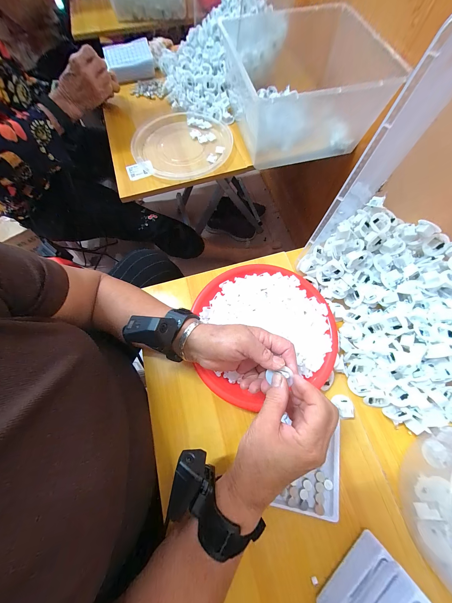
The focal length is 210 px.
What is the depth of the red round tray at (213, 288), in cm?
34.4
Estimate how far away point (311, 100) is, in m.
0.416
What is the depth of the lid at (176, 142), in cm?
50.9
